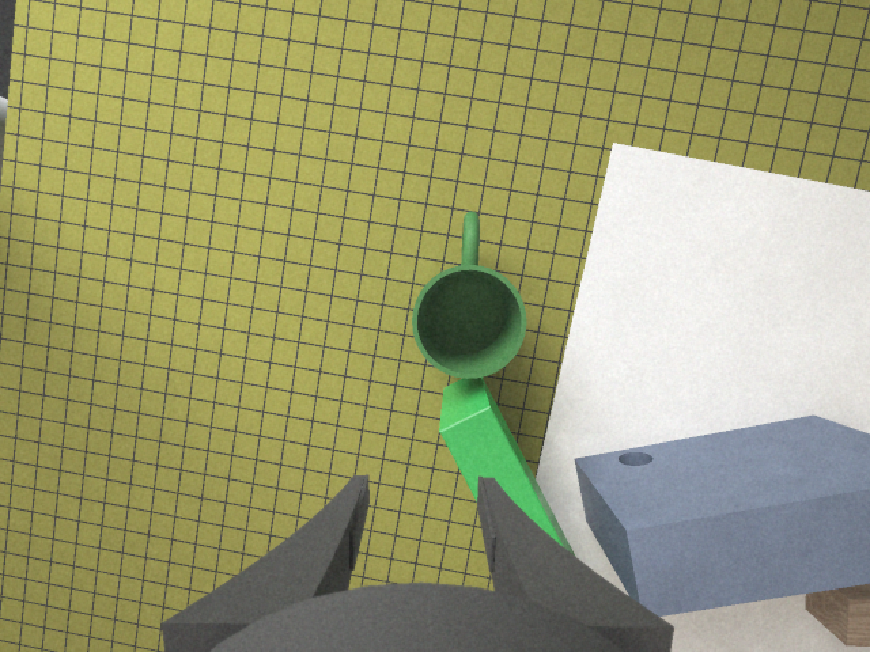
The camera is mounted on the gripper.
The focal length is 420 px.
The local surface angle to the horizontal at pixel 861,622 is 0 deg.
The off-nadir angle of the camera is 5 deg.
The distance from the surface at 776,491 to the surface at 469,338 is 0.205 meters.
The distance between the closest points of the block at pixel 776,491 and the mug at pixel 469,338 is 0.109 meters.
